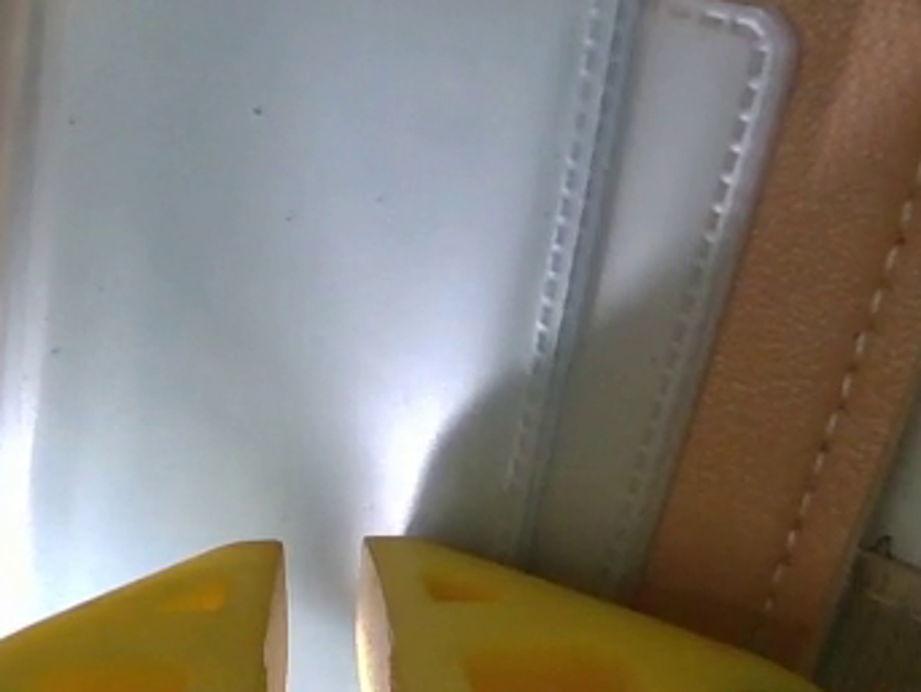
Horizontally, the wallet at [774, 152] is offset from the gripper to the right.
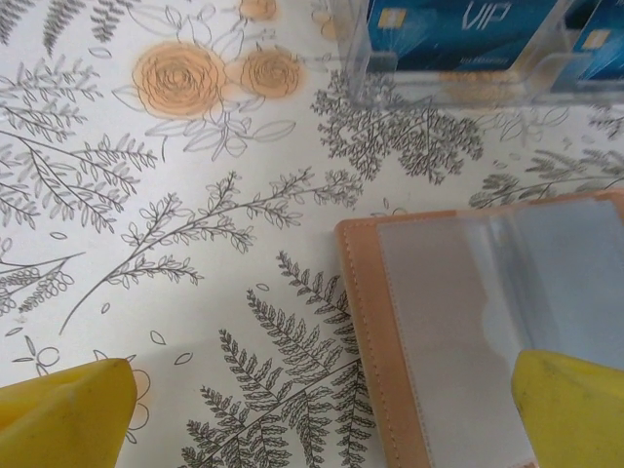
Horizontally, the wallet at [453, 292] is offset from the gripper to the right.
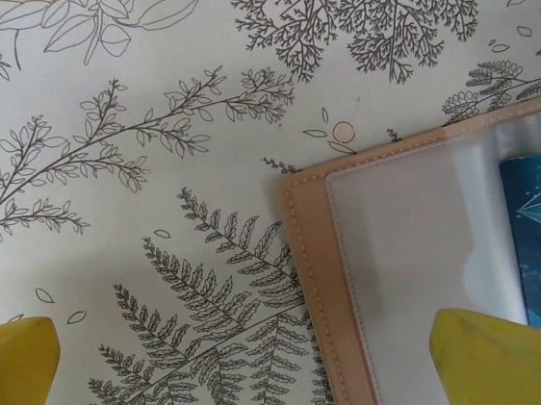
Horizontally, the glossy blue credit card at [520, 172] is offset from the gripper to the right.
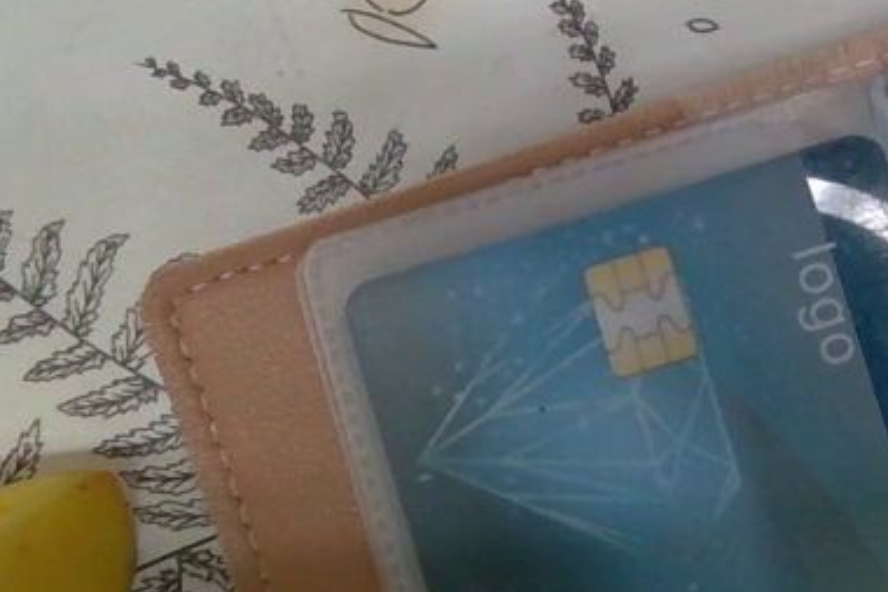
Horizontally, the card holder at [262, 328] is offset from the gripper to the left.
